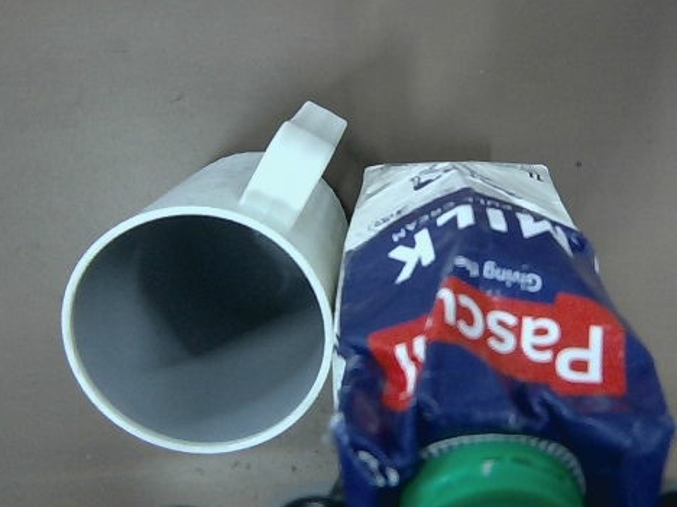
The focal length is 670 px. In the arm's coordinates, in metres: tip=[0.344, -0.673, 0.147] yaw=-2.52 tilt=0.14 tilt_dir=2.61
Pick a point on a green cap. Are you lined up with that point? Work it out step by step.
Green cap: pixel (495, 496)
Where the gripper would land: (435, 262)
Error right in the picture ~ -0.003 m
Error up in the picture ~ 0.024 m (measured parallel to the ground, though from here the point appears below the landing spot)
Picture right, in the arm's axes = (cos(yaw), sin(yaw)) = (cos(-2.52), sin(-2.52)) = (-0.813, -0.582)
Picture up, in the arm's axes = (-sin(yaw), cos(yaw)) = (0.582, -0.813)
Move = error right * picture right + error up * picture up = -0.003 * (-0.813, -0.582) + 0.024 * (0.582, -0.813) = (0.016, -0.018) m
Goal = tip + move = (0.344, -0.673) + (0.016, -0.018) = (0.360, -0.691) m
Distance to move = sqrt(0.016**2 + (-0.018)**2) = 0.024 m
Lined up (within 0.02 m)? 0.024 >= 0.02, so no
